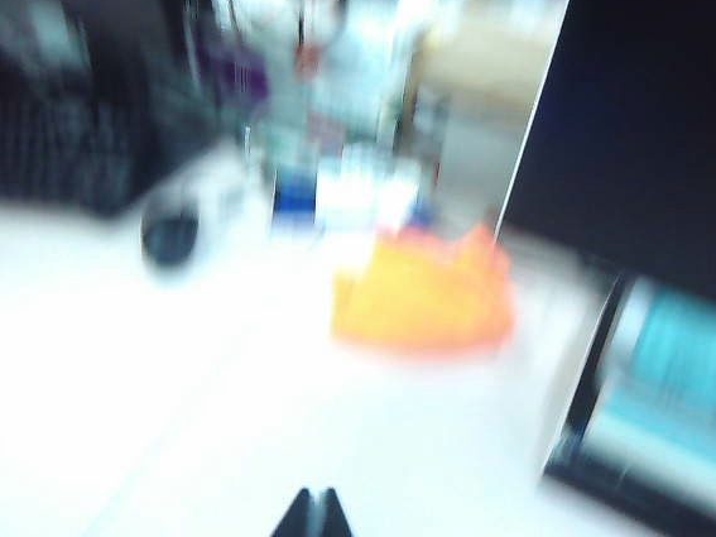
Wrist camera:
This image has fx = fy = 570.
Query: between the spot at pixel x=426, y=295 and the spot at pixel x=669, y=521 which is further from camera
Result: Farther: the spot at pixel x=426, y=295
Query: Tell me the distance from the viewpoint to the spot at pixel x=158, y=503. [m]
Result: 0.516 meters, roughly.
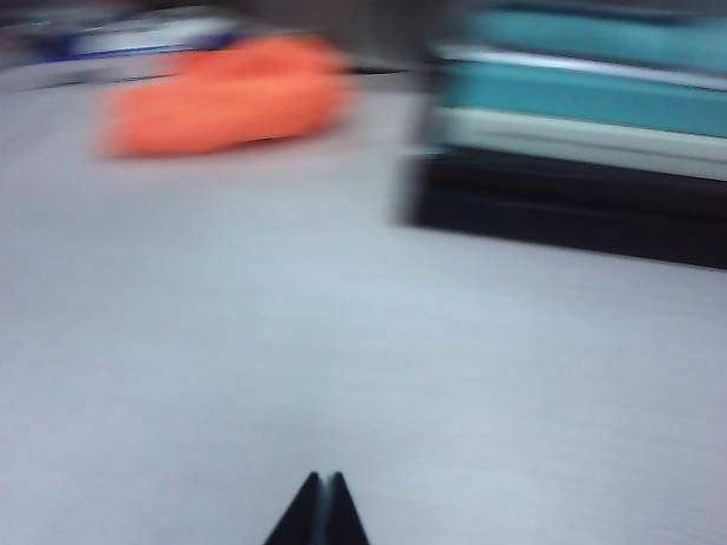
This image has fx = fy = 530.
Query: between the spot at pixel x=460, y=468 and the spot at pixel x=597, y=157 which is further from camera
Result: Farther: the spot at pixel x=597, y=157
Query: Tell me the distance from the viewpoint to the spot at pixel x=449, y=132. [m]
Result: 0.371 meters, roughly.
